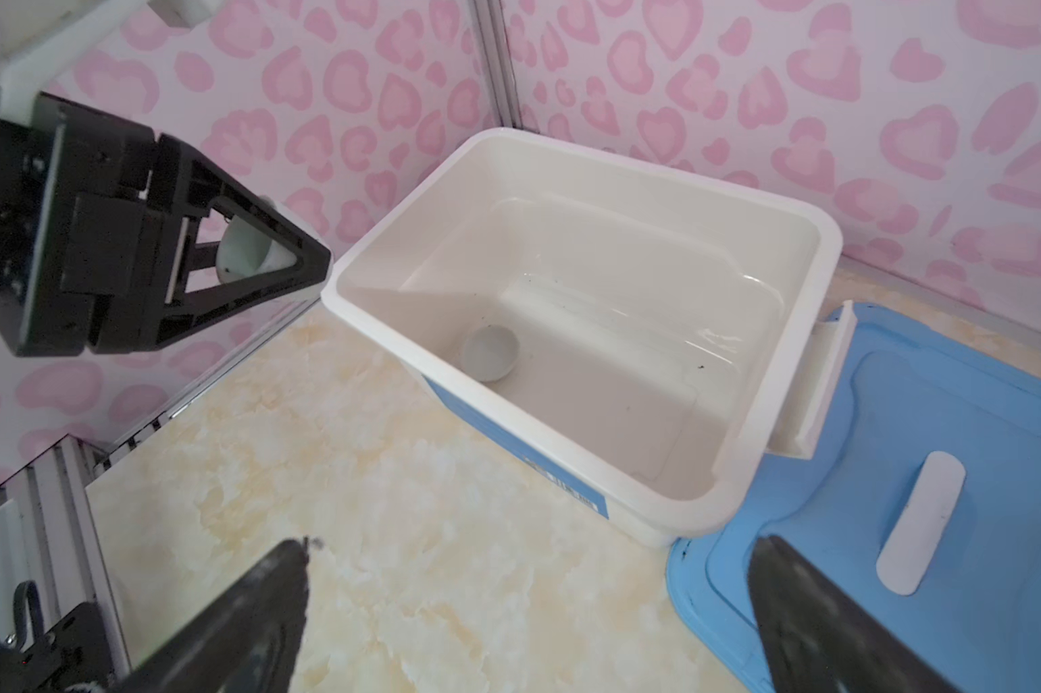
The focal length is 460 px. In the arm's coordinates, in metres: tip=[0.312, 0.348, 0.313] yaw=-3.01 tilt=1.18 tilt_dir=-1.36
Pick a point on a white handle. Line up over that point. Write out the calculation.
White handle: at (798, 428)
Spot straight below the gripper: (603, 671)
Gap right in the image ≈ 0.118 m
Gap up in the image ≈ 0.082 m
Image right, in the arm's axes = (cos(yaw), sin(yaw)) = (cos(-3.01), sin(-3.01)) = (-0.991, -0.131)
Image up, in the arm's axes = (-sin(yaw), cos(yaw)) = (0.131, -0.991)
Move = gap right · image right + gap up · image up = 0.118 · (-0.991, -0.131) + 0.082 · (0.131, -0.991) = (-0.106, -0.097) m
New position = tip + move = (0.312, 0.348) + (-0.106, -0.097) = (0.206, 0.251) m
Length of the move = √((-0.106)² + (-0.097)²) = 0.144 m
Lined up before moving (within 0.02 m)? 0.144 ≥ 0.02, so no
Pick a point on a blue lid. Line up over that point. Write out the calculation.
Blue lid: at (1037, 613)
Spot straight below the gripper: (603, 671)
Gap right in the image ≈ 0.280 m
Gap up in the image ≈ 0.022 m
Image right, in the arm's axes = (cos(yaw), sin(yaw)) = (cos(-3.01), sin(-3.01)) = (-0.991, -0.131)
Image up, in the arm's axes = (-sin(yaw), cos(yaw)) = (0.131, -0.991)
Move = gap right · image right + gap up · image up = 0.280 · (-0.991, -0.131) + 0.022 · (0.131, -0.991) = (-0.275, -0.058) m
New position = tip + move = (0.312, 0.348) + (-0.275, -0.058) = (0.037, 0.290) m
Length of the move = √((-0.275)² + (-0.058)²) = 0.281 m
Lined up before moving (within 0.02 m)? 0.281 ≥ 0.02, so no
